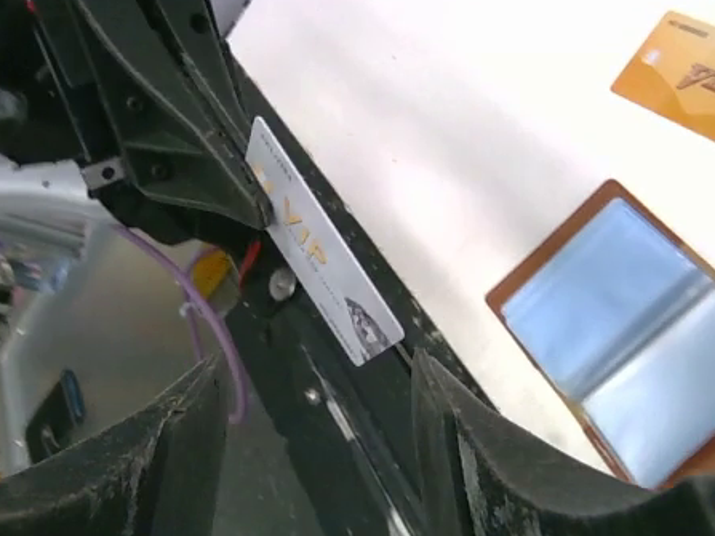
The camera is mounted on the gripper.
Query: Suppose the gold card marked VIP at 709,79 slid a tiny bit right within the picture. Would its on-screen distance from the silver VIP card at 349,303 grow?
Result: yes
Query: Within the frame, could more equal-width items be lined up side by side to the right of the gold card marked VIP than to its left?
Result: no
Query: Which would a lidar pulse from the camera bounce back from later: the gold card marked VIP or the silver VIP card at 349,303?
Result: the gold card marked VIP
Query: If a sensor reports each object's distance from the lens in meters, which reading would be lower, the gold card marked VIP or the silver VIP card at 349,303?
Result: the silver VIP card
